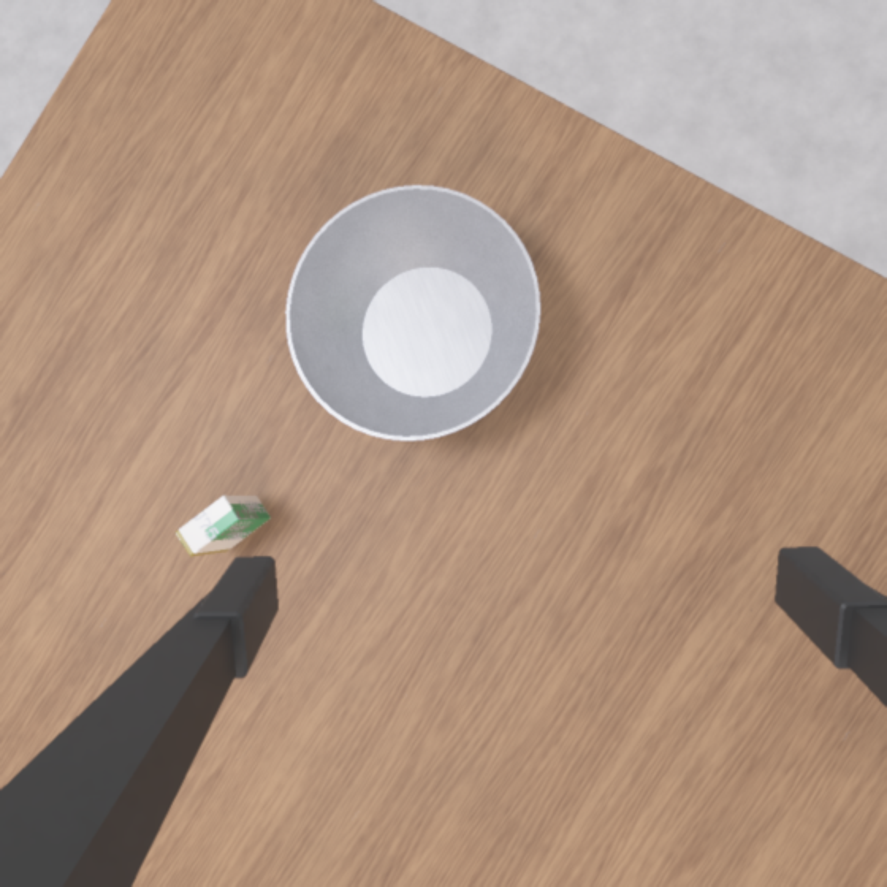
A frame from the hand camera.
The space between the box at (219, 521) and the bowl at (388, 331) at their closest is 86 millimetres.
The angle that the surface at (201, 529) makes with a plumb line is 90°.
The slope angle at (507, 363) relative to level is 59°.
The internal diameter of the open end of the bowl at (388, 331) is 156 millimetres.
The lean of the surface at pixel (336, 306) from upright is 34°.
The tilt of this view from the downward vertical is 10°.
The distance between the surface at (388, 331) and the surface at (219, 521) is 171 millimetres.
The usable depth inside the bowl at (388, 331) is 58 millimetres.
